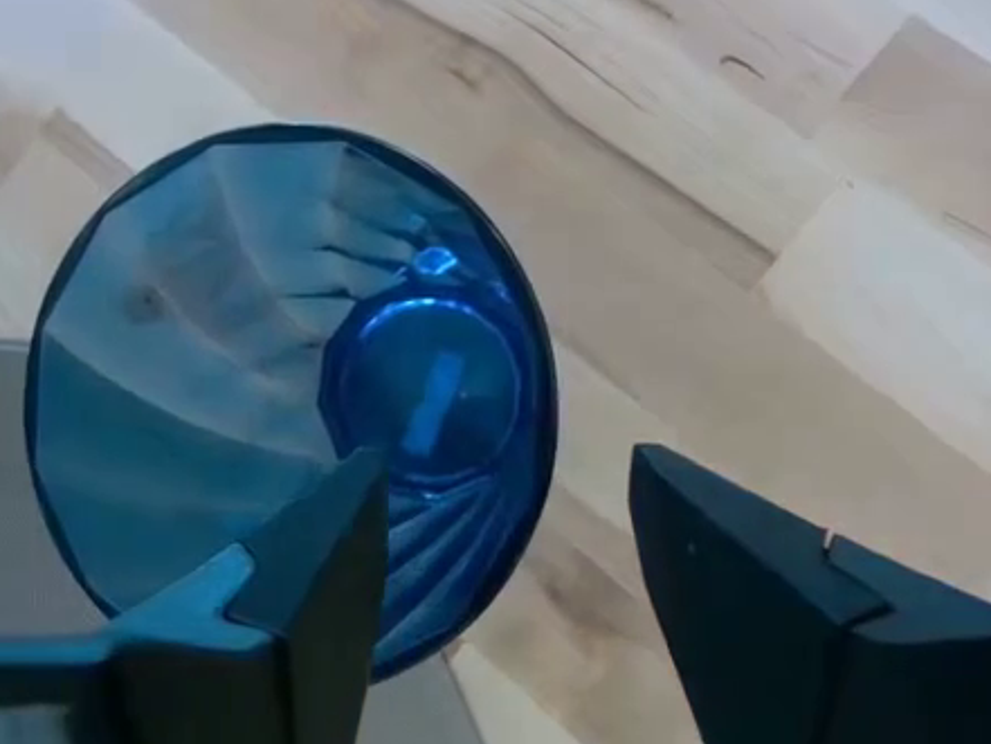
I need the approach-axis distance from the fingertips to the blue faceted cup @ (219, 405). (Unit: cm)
I'd say 2.0 cm.
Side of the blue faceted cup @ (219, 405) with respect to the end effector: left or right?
Left.
